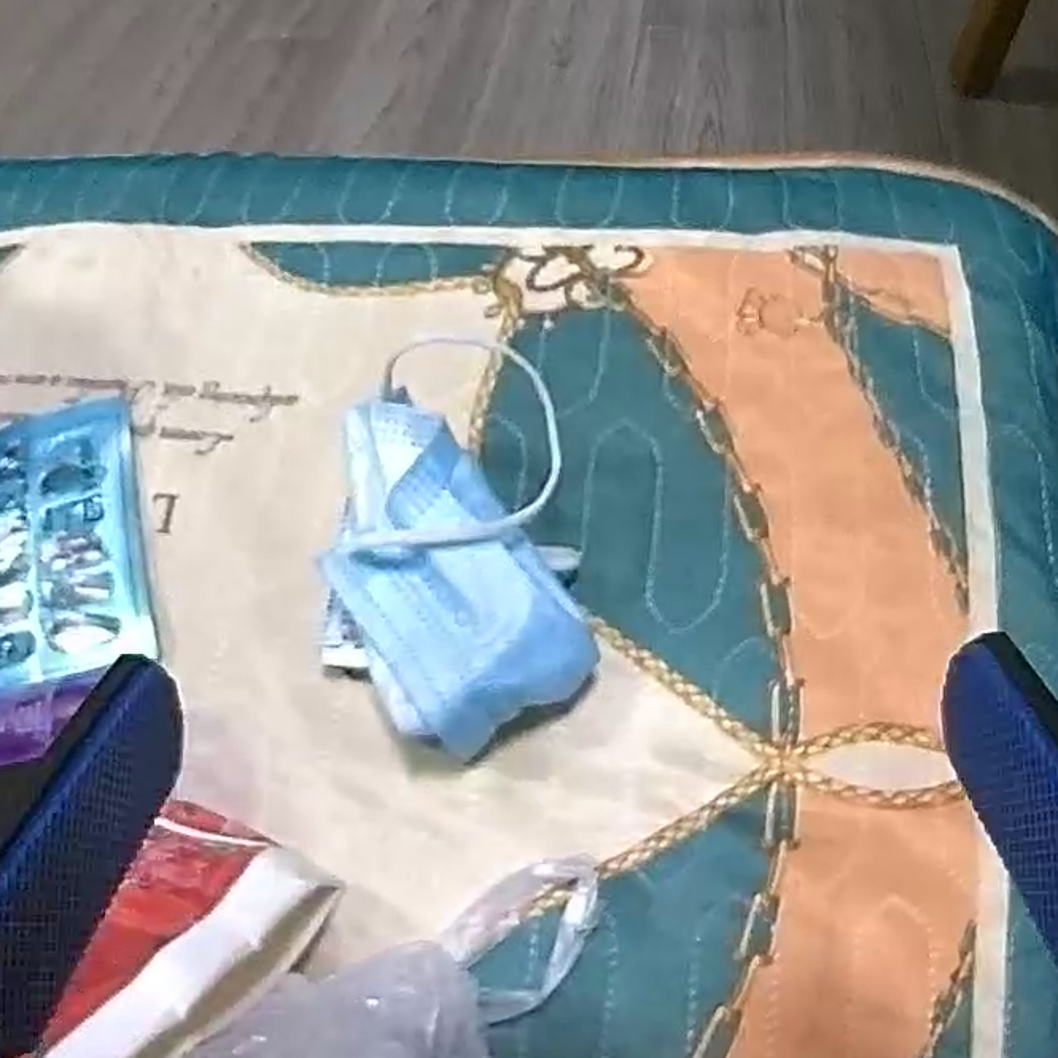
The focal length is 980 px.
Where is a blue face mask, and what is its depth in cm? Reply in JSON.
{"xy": [463, 626], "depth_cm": 22.1}
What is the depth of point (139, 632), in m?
0.253
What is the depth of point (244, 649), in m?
0.253
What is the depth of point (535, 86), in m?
0.739
